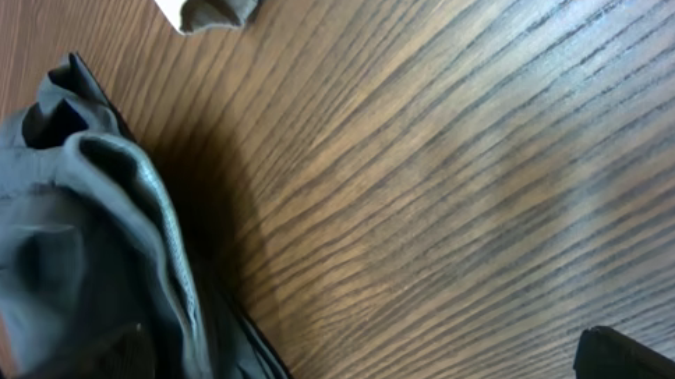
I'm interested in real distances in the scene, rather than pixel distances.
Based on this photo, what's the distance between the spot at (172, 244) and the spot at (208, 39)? 0.097 m.
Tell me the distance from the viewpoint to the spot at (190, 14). 0.172 m.
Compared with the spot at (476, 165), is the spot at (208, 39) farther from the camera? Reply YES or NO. YES.
